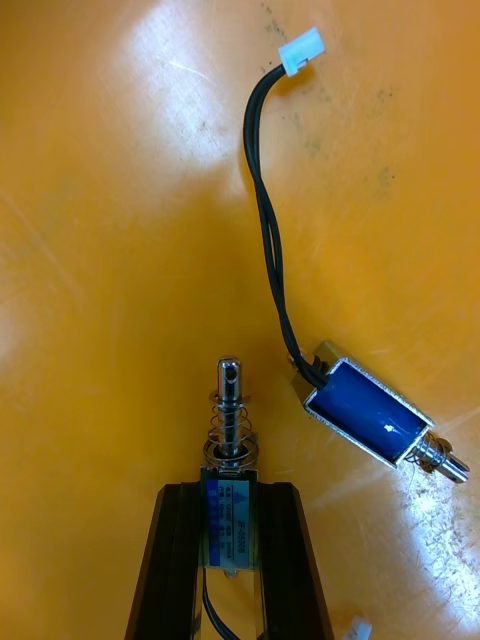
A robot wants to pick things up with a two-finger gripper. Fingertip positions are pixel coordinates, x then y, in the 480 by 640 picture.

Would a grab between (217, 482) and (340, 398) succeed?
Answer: No

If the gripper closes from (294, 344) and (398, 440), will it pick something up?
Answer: No

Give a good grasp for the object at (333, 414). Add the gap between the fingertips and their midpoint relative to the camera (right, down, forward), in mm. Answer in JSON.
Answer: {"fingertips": [[220, 315], [337, 270]], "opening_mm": 29, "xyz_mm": [11, -4, 92]}

